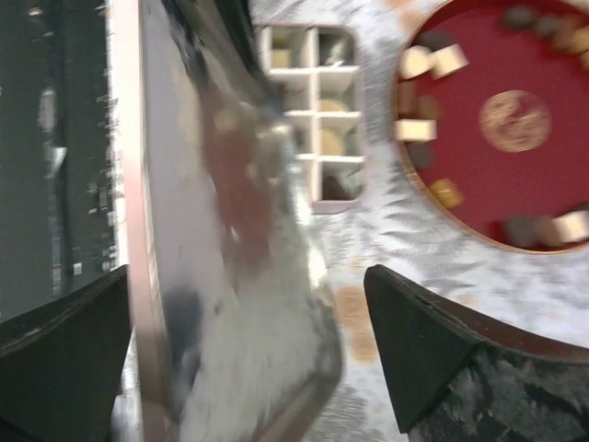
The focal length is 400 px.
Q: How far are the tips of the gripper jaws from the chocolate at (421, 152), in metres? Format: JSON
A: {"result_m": 0.329}
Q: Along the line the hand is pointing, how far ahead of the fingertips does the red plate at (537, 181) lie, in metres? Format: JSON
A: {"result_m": 0.232}
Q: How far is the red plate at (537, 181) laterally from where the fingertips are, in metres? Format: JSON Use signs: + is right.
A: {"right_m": 0.310}
